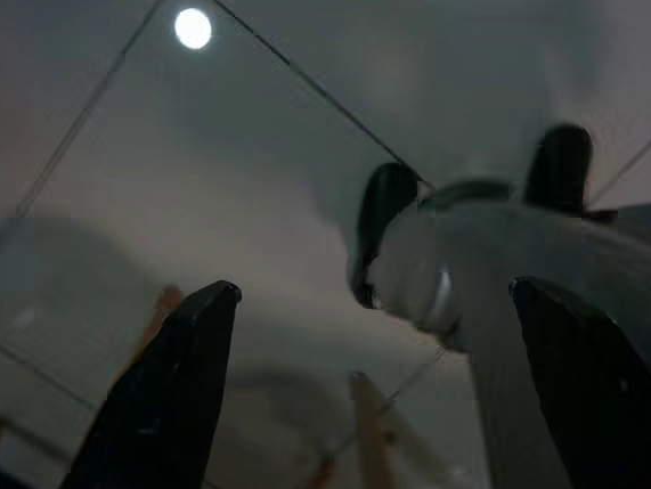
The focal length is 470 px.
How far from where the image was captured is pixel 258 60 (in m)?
0.57

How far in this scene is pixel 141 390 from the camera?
0.07 meters

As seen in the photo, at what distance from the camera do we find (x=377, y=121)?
59.5 cm

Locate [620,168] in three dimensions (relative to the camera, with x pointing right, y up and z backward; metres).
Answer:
(0.402, 0.104, -0.611)

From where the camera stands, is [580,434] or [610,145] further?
[610,145]

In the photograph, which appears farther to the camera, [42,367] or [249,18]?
[42,367]

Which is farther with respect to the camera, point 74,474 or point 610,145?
point 610,145

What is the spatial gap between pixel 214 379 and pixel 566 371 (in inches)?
2.69

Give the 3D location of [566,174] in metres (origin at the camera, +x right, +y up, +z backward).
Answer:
(0.313, 0.090, -0.587)

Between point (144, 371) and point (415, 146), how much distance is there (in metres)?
0.57

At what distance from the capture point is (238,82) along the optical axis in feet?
1.90

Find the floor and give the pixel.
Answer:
(246, 190)

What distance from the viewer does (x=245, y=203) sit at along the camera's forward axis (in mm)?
628

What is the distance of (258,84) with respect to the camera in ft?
1.91

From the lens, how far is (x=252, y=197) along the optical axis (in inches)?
24.64

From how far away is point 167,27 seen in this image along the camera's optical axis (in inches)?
21.94

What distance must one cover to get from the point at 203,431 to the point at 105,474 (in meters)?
0.02

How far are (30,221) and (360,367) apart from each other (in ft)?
1.67
